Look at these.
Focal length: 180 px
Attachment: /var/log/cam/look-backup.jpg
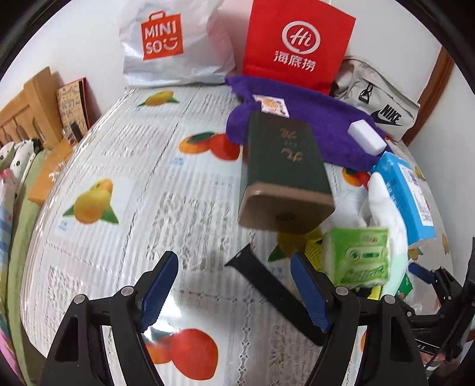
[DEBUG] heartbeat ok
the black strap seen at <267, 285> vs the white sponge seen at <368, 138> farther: the white sponge
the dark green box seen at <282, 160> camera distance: 0.150 metres
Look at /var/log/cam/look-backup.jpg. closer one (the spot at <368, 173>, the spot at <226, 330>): the spot at <226, 330>
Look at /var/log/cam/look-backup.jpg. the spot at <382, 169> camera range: 0.228 metres
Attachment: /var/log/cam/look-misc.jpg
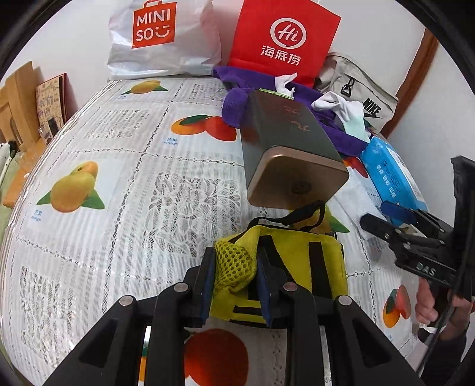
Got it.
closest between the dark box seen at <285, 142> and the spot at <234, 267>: the spot at <234, 267>
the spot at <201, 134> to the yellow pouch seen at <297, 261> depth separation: 0.077 metres
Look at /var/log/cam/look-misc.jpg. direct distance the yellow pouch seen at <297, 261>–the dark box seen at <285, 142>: 0.088 metres
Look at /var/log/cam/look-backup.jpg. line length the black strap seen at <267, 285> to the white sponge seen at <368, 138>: 0.335 metres
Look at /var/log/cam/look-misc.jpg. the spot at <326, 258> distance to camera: 0.117 metres
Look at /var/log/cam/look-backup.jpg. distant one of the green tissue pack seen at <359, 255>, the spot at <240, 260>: the spot at <240, 260>
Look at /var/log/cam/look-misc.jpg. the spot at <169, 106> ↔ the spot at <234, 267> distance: 0.242 metres
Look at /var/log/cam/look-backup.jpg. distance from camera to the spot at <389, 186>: 0.213 metres
